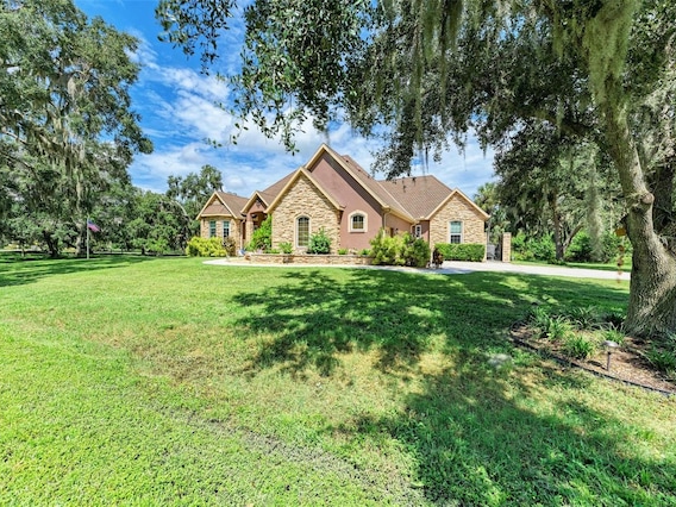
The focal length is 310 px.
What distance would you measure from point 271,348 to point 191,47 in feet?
13.8

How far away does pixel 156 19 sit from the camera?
143 inches

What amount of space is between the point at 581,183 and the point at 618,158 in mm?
15673

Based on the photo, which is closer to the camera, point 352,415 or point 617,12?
point 352,415

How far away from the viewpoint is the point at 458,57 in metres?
5.34

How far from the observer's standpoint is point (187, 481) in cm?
218

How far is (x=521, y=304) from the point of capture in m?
7.21

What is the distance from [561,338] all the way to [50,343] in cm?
755

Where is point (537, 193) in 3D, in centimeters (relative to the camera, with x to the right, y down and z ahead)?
(1252, -378, 2007)

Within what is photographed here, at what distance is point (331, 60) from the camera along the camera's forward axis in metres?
4.03

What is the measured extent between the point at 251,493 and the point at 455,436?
171 centimetres

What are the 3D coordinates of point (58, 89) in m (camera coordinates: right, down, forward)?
(-11.57, -6.77, 12.80)

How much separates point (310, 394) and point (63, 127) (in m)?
15.7

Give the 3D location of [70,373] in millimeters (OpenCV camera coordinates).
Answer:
(-3159, 1414, 3654)

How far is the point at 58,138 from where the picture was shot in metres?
12.4

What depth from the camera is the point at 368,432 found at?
2796 mm

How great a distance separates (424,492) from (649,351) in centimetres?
411

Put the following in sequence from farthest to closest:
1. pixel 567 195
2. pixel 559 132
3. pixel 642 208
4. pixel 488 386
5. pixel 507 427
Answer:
1. pixel 567 195
2. pixel 559 132
3. pixel 642 208
4. pixel 488 386
5. pixel 507 427

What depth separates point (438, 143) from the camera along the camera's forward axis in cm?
644

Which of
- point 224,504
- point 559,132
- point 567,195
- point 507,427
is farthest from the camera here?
point 567,195

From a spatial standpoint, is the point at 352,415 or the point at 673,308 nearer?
the point at 352,415

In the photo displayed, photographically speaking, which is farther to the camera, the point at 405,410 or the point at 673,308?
the point at 673,308

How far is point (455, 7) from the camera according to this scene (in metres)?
4.06
